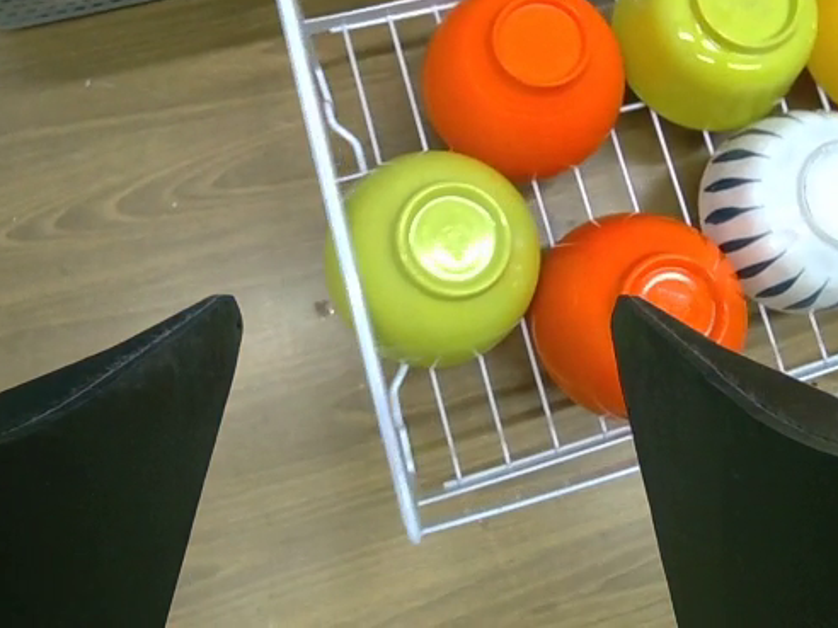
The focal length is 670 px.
Of the two objects the striped bowl located at column 809, row 203 and the lime green bowl located at column 441, row 228, which is at the smaller distance from the gripper's fingertips?
The lime green bowl.
Horizontal direction for moving the dish rack located at column 484, row 439 to the striped bowl located at column 809, row 203? (left/right)
Right.
Which direction on screen, down or up, brings the striped bowl located at column 809, row 203 to the dish rack located at column 484, row 439?
Down.
